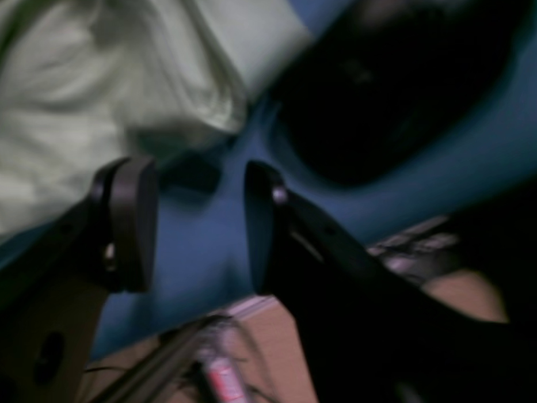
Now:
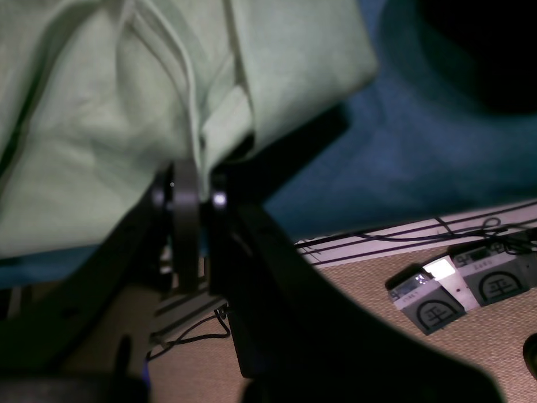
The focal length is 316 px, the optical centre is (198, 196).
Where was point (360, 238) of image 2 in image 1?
hidden
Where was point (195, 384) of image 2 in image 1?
out of view
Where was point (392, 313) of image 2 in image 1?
hidden
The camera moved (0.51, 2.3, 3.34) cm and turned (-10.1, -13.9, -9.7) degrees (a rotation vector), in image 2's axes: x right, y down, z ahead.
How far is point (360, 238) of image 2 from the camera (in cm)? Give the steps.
In image 1: hidden, so can't triangulate
Estimated depth ~ 64.9 cm
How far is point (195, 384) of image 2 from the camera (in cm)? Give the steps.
In image 1: out of view, so can't triangulate
Estimated depth ~ 88.8 cm
